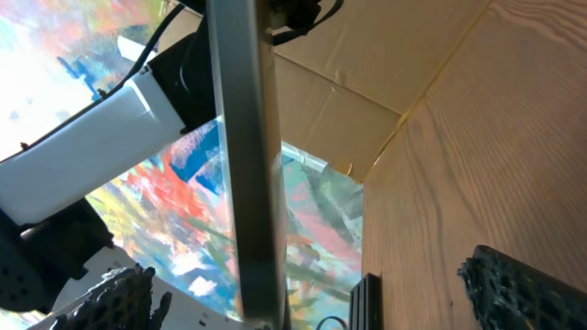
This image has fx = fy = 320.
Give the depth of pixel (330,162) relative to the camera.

82.4 centimetres

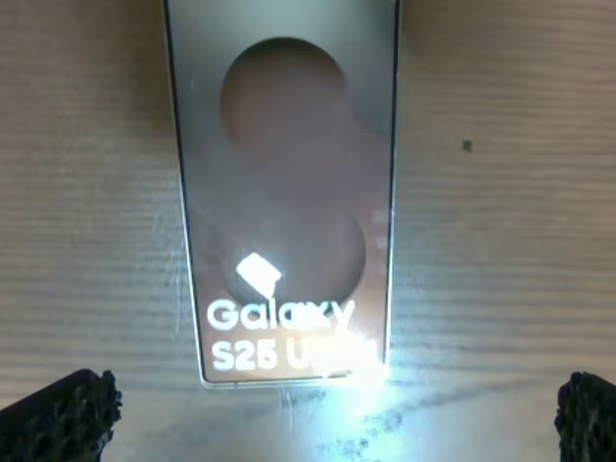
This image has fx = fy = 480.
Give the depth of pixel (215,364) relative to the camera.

19.3 centimetres

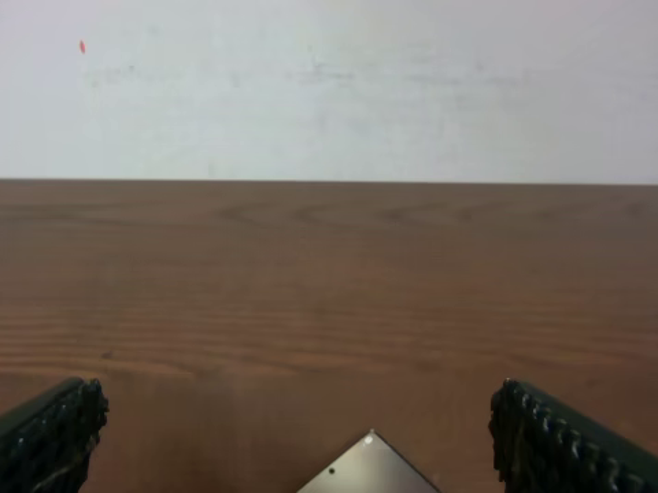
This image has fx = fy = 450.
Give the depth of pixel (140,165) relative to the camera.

57.5 centimetres

